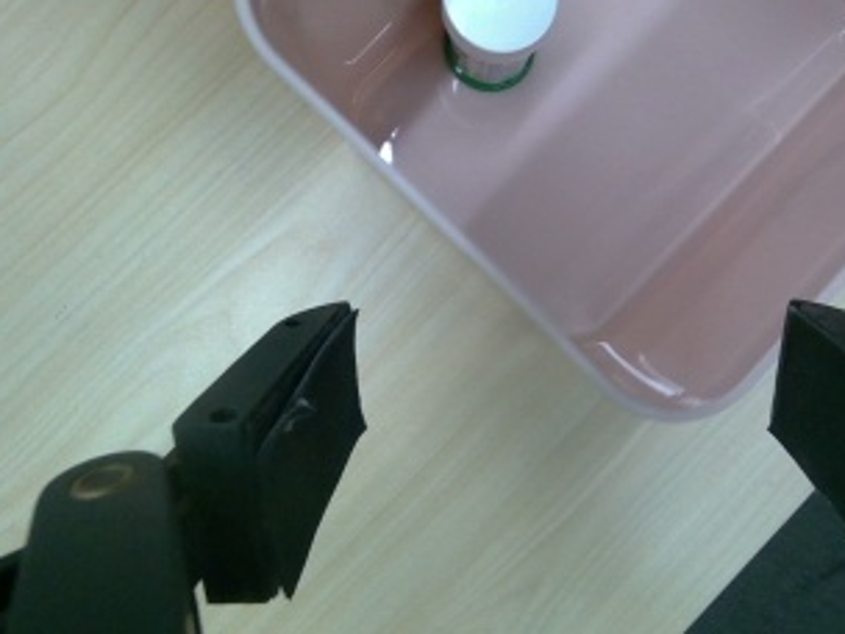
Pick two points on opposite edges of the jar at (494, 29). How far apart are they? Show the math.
Physical size ≈ 3.6 cm
Edge pixels: (446, 29), (548, 29)
Apparent size = 548 - 446 = 102 px
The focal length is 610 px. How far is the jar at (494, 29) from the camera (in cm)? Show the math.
Distance from the camera = focal length * physical size / apparent size = 610 * 3.6 / 102 = 21.5 cm
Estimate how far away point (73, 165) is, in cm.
24.6
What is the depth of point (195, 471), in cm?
6.6
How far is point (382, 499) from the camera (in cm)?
26.6
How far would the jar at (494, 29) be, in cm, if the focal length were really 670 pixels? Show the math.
Distance from the camera = focal length * physical size / apparent size = 670 * 3.6 / 102 = 23.6 cm
